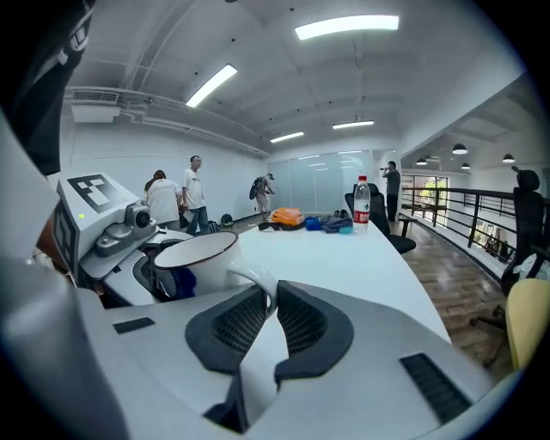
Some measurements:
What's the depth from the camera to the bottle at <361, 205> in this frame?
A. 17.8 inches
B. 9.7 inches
A
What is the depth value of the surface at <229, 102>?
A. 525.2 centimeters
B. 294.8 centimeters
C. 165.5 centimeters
B
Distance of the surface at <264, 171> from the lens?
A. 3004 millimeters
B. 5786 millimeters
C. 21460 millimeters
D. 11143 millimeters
B
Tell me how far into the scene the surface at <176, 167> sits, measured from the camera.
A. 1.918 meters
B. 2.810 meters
B
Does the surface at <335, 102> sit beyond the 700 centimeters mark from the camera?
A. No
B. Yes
A
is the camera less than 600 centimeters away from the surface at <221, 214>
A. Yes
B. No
A
